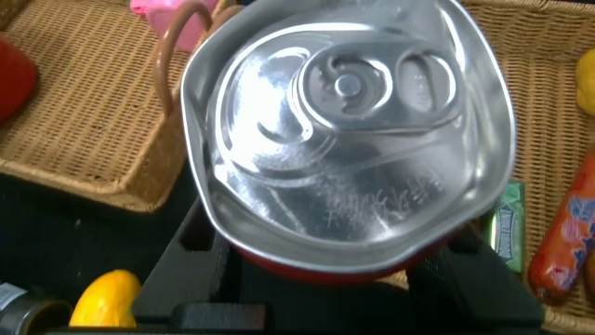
Quick one: the point at x=174, y=118 nearer the lens than the point at x=35, y=203? True or false?
True.
Quick one: the point at x=112, y=76 nearer the lens than the point at x=105, y=260? True or false?
False.
Say how far the point at x=35, y=203 is from the point at x=112, y=76. Report lengths in millimeters.
184
What's the depth of the point at x=586, y=184 in this frame in millimeters?
262
Along the viewing direction, how far away is the point at x=158, y=59 in millimeters?
259
If I drew a straight line from the point at x=174, y=118 to the point at x=158, y=59, how long would it be in millimeters?
61
The point at x=586, y=184 from the point at x=105, y=260, distance in millimeters?
463
What depth would a depth sensor at the camera report for the point at x=23, y=306 in millimeters?
262
